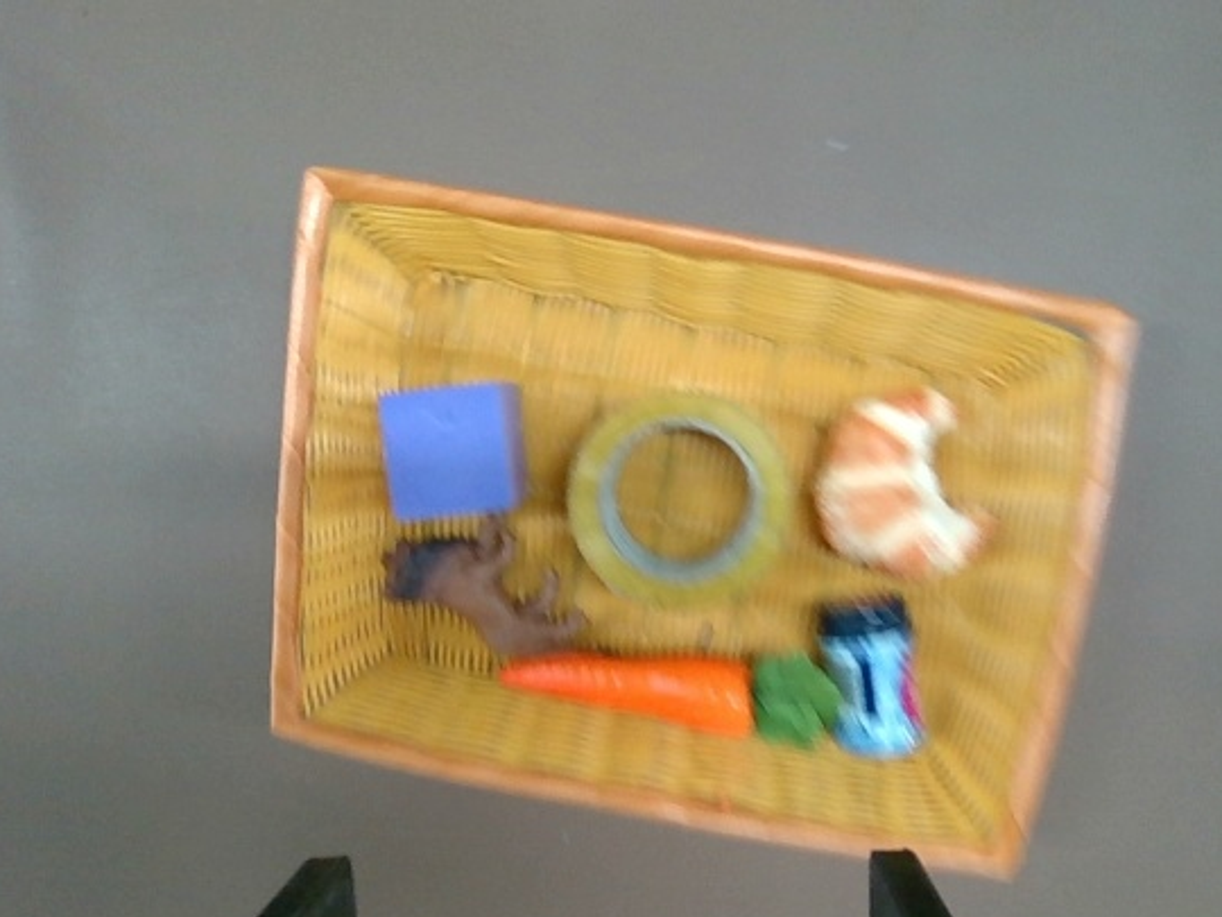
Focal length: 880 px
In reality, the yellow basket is 39 cm wide.
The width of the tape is 11 cm.
